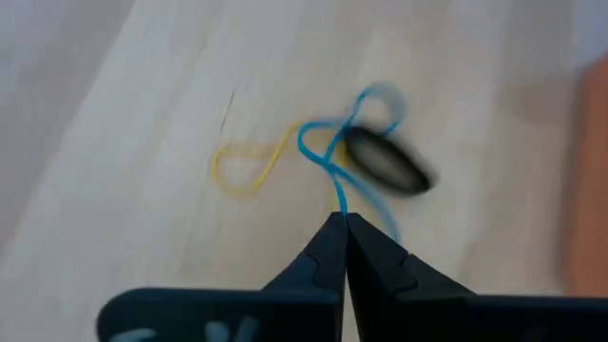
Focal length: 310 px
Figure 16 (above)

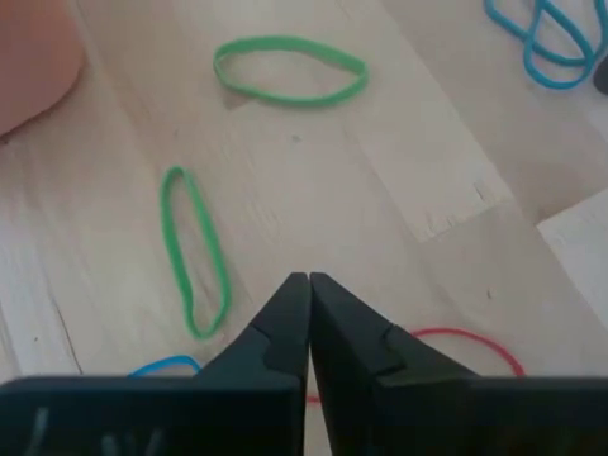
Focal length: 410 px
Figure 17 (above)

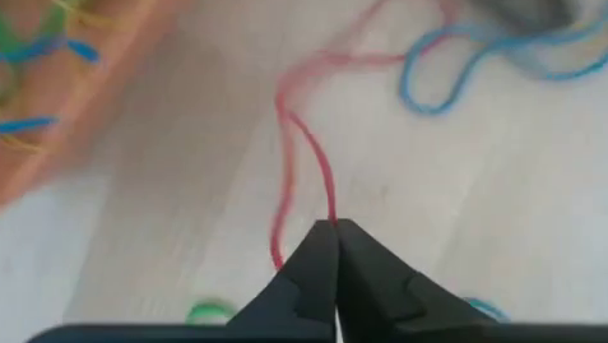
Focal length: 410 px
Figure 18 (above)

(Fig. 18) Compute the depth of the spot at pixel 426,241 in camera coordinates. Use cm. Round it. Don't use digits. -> eighteen centimetres
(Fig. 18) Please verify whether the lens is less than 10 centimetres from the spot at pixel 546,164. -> nope
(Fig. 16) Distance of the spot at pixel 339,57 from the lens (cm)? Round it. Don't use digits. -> nineteen centimetres
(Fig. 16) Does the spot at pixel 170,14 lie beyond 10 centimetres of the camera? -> yep
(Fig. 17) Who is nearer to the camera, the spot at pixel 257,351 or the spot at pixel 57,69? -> the spot at pixel 257,351
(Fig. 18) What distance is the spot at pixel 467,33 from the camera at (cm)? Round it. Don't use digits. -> seventeen centimetres
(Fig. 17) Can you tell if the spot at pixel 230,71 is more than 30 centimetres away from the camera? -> nope
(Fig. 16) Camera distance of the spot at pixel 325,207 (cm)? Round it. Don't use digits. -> seventeen centimetres
